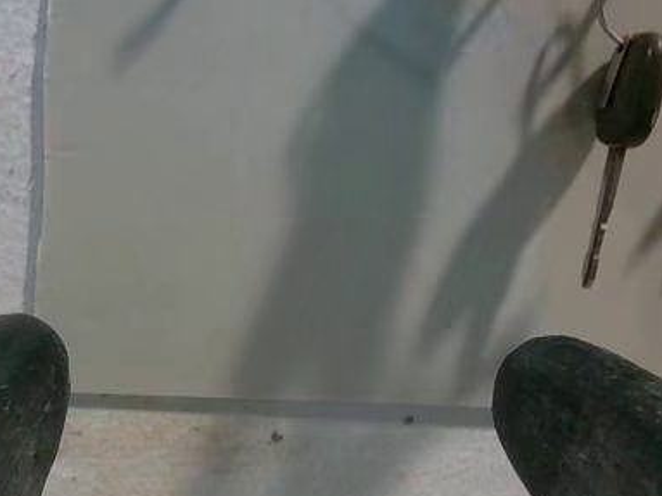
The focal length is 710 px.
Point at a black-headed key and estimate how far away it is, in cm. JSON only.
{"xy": [631, 101], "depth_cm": 20.9}
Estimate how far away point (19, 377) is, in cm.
8.2
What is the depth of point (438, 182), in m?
0.236
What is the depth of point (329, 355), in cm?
26.0
